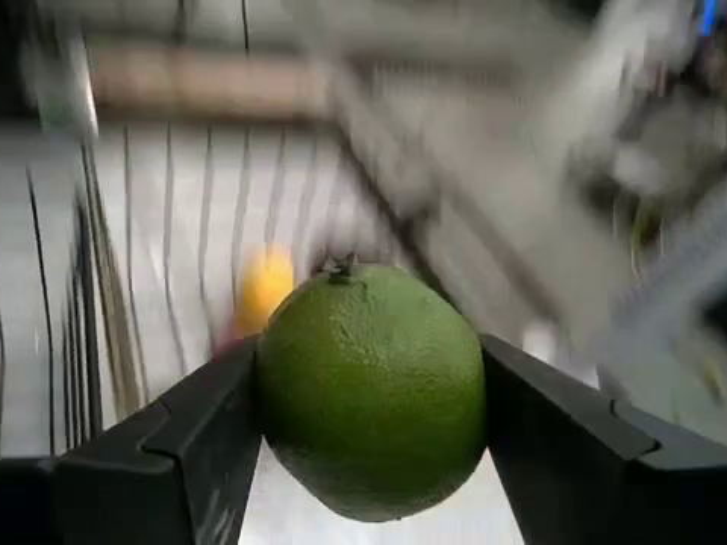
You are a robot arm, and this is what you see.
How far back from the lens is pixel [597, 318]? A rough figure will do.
Depth: 66 in.

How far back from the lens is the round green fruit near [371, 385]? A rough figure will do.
Depth: 3 in.

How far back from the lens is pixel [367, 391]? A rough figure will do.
Depth: 3 in.

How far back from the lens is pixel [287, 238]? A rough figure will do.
Depth: 20 in.

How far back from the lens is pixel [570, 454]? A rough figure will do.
Depth: 3 in.

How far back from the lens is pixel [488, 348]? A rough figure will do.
Depth: 4 in.

